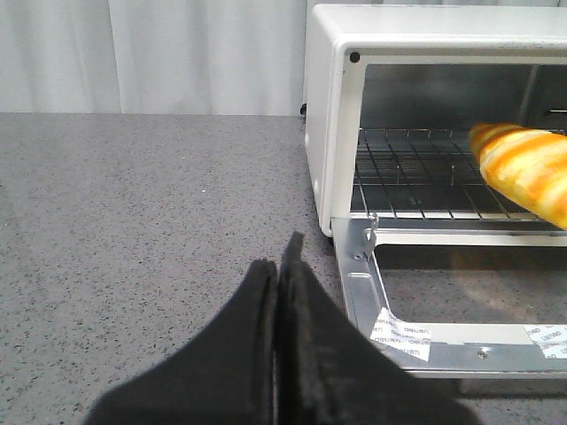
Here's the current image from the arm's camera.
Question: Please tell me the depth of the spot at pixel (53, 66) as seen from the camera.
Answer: 71.6 centimeters

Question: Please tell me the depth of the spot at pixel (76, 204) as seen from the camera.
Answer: 49.8 centimeters

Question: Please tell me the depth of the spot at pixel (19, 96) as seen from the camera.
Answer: 74.2 centimeters

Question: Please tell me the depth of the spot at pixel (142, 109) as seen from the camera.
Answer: 75.5 centimeters

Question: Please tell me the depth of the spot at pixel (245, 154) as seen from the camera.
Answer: 62.3 centimeters

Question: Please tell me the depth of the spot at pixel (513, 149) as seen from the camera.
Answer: 36.0 centimeters

